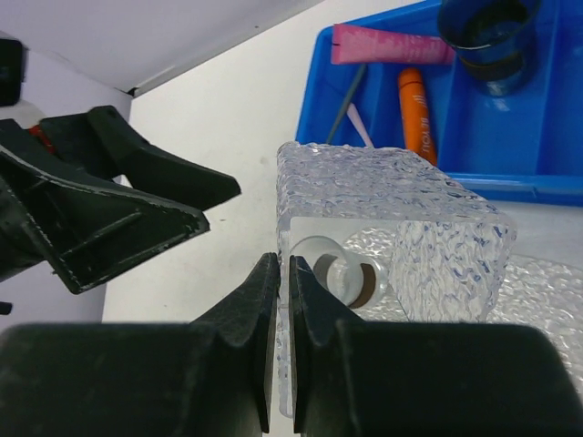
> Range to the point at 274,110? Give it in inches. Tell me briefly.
That's 23.9in.
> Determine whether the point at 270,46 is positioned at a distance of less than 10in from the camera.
no
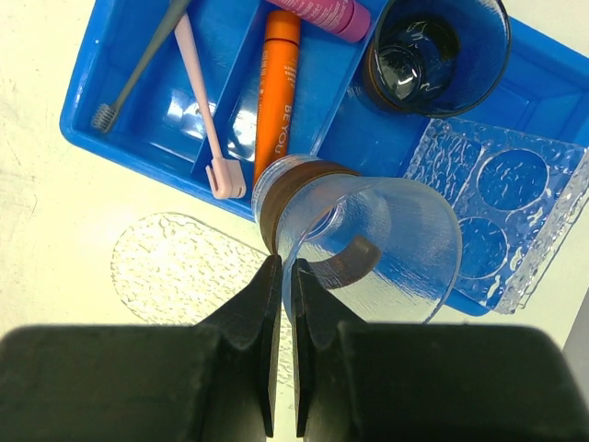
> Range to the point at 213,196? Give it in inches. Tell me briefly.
That's 10.1in.
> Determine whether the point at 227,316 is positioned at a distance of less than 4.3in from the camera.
yes
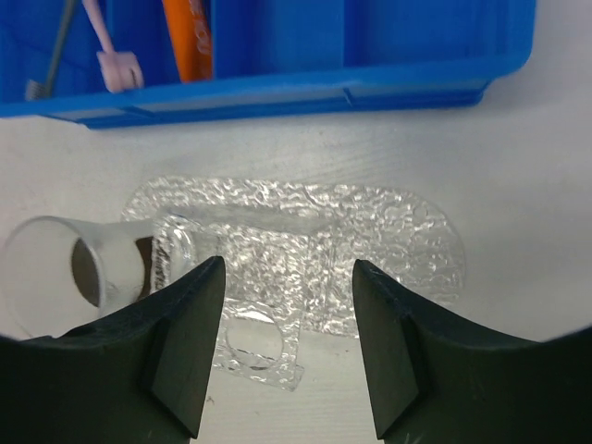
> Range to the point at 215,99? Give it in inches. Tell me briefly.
That's 8.8in.
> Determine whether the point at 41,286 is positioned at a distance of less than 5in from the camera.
no
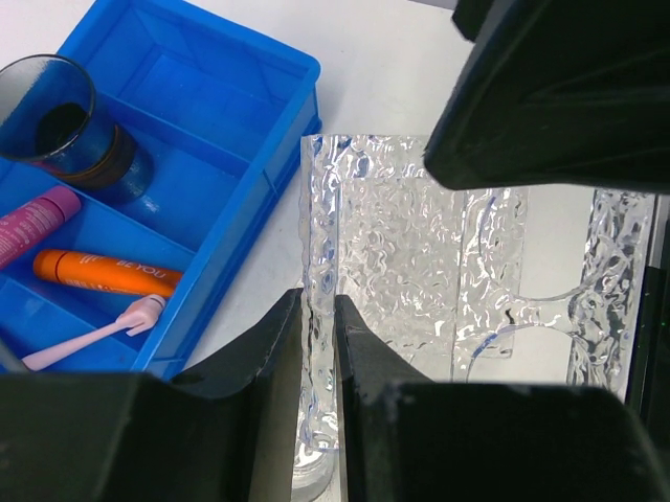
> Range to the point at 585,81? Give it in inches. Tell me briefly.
That's 2.5in.
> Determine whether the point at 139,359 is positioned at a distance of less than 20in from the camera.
yes
